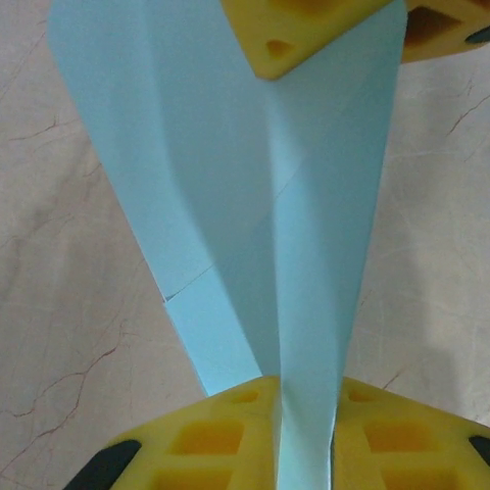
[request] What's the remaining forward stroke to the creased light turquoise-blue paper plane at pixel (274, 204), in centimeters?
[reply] ~2.4 centimeters
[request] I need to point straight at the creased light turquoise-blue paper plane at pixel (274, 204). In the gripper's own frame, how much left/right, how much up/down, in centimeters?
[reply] 0.7 centimeters left; 3.9 centimeters up
